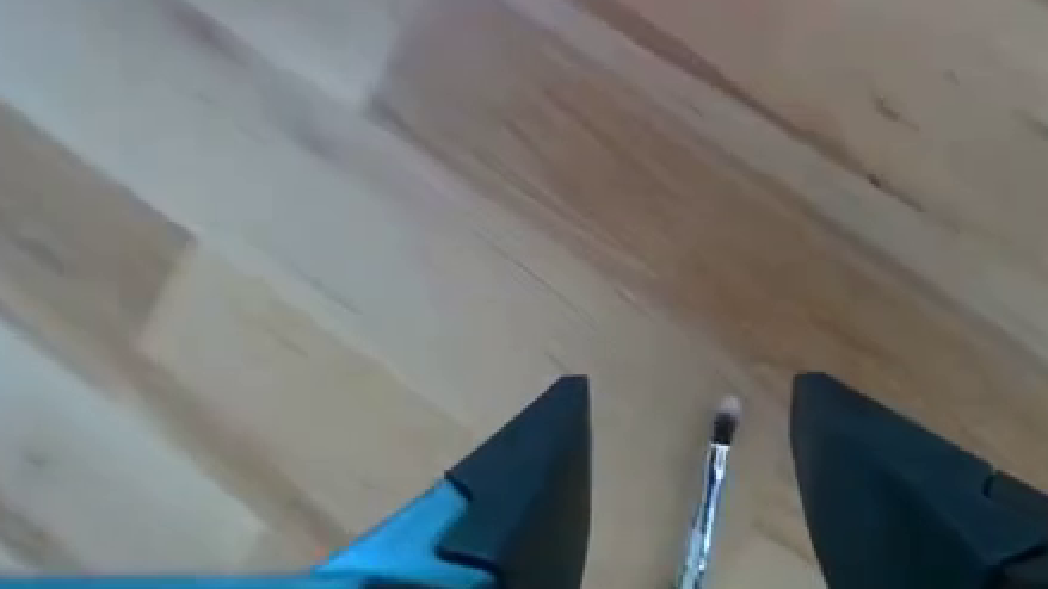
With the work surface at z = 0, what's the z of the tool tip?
4.8 centimeters
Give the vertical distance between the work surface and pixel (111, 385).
0.0 centimeters
